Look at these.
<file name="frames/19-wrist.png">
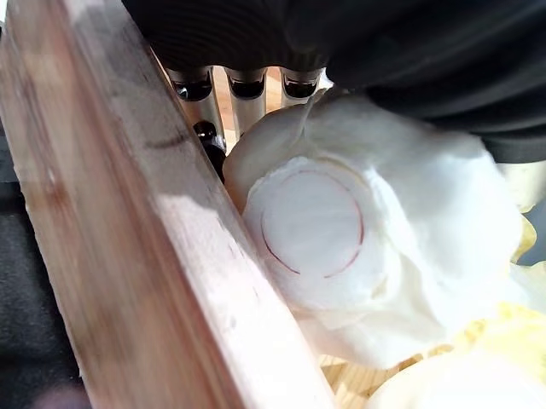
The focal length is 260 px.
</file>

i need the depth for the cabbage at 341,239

Approximately 61 mm.

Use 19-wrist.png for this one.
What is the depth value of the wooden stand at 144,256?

Approximately 63 mm.

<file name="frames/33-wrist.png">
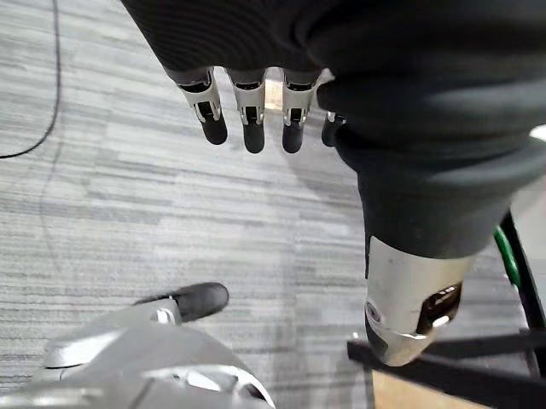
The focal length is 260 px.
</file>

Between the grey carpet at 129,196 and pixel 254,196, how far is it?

Approximately 286 mm.

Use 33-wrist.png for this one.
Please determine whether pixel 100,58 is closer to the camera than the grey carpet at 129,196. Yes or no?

No.

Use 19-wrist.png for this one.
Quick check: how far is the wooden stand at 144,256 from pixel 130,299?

Approximately 21 mm.

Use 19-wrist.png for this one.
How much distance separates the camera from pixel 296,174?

Approximately 63 mm.

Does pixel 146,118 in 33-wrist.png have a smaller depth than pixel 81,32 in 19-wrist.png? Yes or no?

No.

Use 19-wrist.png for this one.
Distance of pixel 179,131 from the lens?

Approximately 63 mm.

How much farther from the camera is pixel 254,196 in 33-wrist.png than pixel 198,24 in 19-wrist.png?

598 mm.

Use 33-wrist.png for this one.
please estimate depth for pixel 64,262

Approximately 504 mm.

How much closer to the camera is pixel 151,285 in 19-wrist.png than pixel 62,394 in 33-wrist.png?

60 mm.

